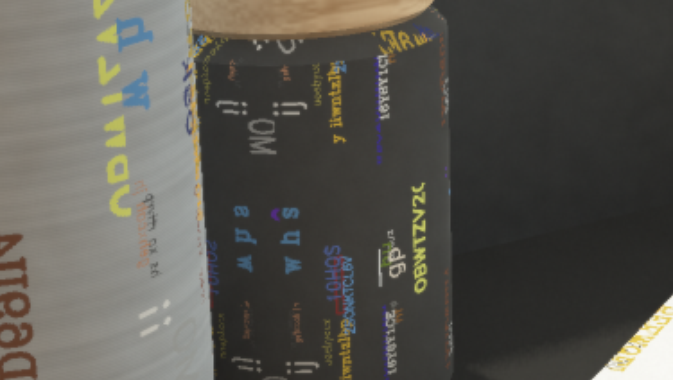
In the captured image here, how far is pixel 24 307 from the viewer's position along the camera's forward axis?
0.318 m

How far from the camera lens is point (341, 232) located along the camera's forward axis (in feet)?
1.312

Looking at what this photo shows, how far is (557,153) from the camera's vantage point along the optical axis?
557 millimetres

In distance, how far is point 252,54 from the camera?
1.271ft

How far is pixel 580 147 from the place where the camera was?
1.840 ft

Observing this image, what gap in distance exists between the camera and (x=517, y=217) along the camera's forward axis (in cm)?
55.6
